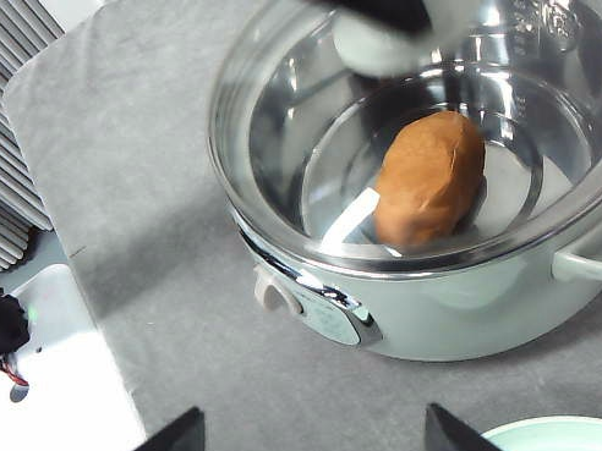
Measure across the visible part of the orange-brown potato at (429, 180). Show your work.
Physical size ≈ 6.1 cm
Opposite edges: (381, 165), (475, 195)
Size in the image = √((475 - 381)² + (195 - 165)²) = 99 px
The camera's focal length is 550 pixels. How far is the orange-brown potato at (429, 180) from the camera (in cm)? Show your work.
Distance = focal length · physical size / size in the image = 550 · 6.1 / 99 = 33.9 cm
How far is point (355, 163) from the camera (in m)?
0.417
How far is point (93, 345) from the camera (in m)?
0.463
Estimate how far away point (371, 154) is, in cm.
41.7
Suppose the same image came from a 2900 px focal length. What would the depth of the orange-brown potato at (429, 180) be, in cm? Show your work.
Distance = focal length · physical size / size in the image = 2900 · 6.1 / 99 = 178.7 cm
